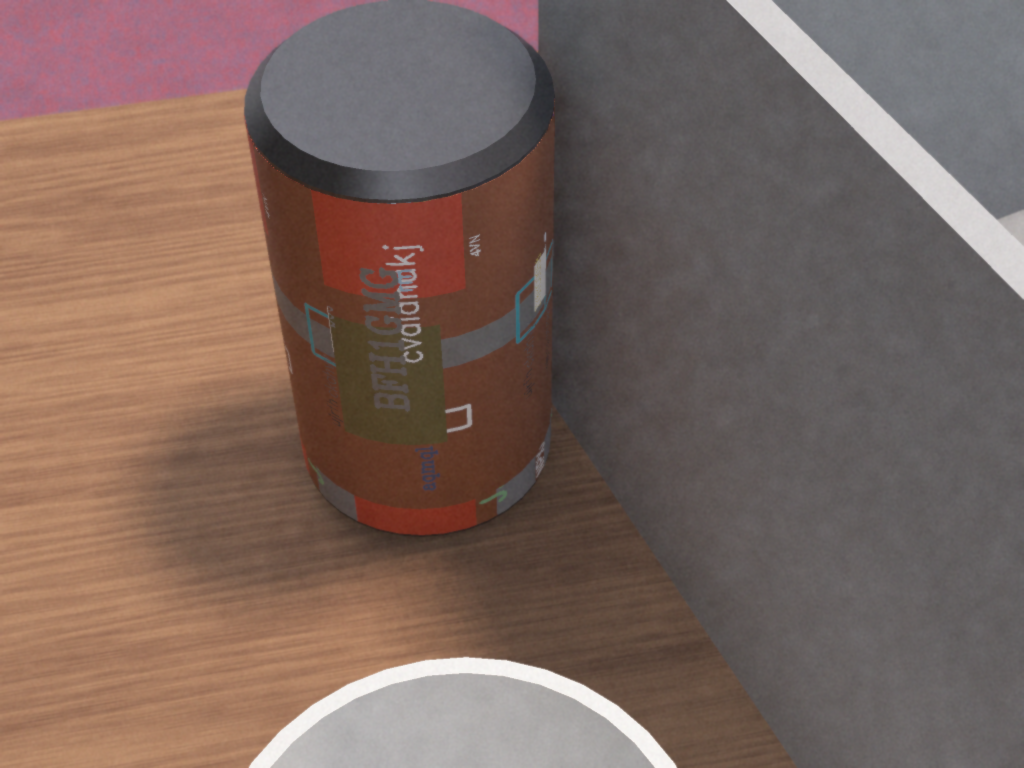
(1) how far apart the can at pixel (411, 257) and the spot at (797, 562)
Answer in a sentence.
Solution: Going straight from the can at pixel (411, 257) to the spot at (797, 562) covers 4 inches.
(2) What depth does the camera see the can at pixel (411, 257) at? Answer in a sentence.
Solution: In this image, the depth of the can at pixel (411, 257) is roughly 13 inches.
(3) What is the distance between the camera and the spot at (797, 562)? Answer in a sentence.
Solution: Relative to the camera, the spot at (797, 562) sits at a depth of 13 inches.
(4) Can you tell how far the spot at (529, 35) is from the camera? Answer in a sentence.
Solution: The depth at the spot at (529, 35) is 77 inches.
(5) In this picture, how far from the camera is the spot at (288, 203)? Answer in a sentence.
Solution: Looking through the camera, the spot at (288, 203) is about 13 inches away.
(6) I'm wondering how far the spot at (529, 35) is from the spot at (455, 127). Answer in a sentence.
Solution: The actual distance between the spot at (455, 127) and the spot at (529, 35) is close to 66 inches.
